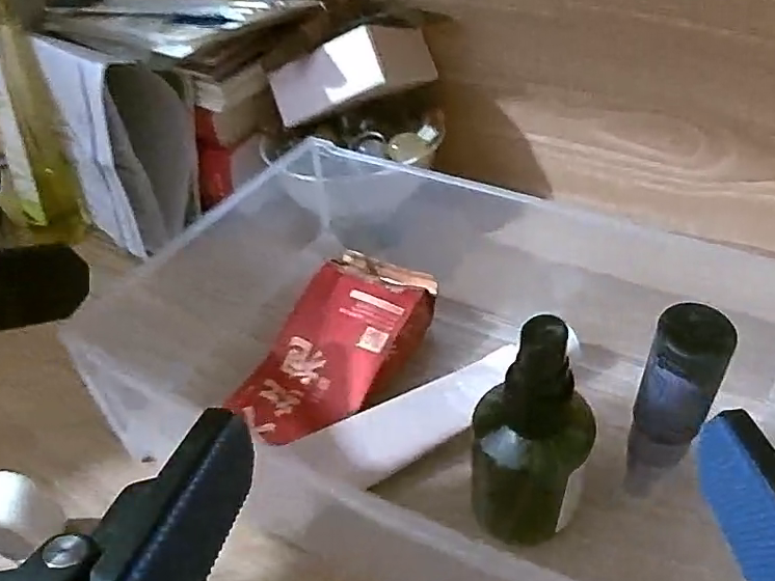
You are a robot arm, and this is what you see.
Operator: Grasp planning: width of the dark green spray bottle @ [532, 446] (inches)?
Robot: I'd estimate 1.6 in.
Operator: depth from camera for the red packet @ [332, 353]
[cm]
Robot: Somewhere near 27.8 cm.
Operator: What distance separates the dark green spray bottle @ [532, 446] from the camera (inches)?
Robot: It's roughly 7.7 in from the lens.
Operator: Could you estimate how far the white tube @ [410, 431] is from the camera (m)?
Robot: Maybe 0.253 m.
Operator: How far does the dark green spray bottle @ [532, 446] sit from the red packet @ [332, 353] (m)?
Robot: My estimate is 0.116 m.
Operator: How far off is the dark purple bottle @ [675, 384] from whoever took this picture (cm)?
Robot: The dark purple bottle @ [675, 384] sits about 18.6 cm away.
